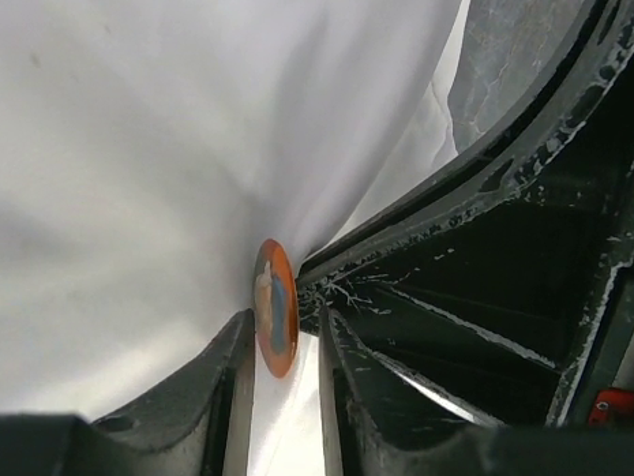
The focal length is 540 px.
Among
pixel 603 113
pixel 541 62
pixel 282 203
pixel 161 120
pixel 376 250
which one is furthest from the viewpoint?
pixel 541 62

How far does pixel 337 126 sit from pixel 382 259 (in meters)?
0.070

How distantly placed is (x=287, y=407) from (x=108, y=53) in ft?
0.427

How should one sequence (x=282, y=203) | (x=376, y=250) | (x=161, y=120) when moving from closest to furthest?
(x=376, y=250) < (x=161, y=120) < (x=282, y=203)

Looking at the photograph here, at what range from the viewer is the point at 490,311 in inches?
4.95

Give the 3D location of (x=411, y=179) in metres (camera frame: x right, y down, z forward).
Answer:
(0.036, -0.022, 0.206)

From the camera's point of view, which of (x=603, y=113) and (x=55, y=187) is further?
(x=55, y=187)

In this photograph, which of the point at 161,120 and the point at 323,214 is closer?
the point at 161,120

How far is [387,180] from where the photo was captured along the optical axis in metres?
0.201

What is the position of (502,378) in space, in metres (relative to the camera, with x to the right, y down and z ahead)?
(0.045, 0.034, 0.131)

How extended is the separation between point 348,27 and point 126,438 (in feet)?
0.500

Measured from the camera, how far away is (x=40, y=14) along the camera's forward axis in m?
0.134

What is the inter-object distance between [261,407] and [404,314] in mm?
76

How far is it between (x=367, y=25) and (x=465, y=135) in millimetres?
78

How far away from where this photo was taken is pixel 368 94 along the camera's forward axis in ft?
0.621

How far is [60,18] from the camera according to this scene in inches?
5.39

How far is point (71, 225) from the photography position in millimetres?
146

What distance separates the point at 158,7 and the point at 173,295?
0.084m

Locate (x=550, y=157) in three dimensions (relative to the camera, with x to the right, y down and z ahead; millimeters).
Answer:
(42, -15, 99)

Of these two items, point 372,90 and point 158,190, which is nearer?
point 158,190

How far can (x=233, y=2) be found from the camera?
0.523 feet

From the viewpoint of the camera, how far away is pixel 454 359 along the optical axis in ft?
0.448

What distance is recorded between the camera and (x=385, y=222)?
6.10 inches
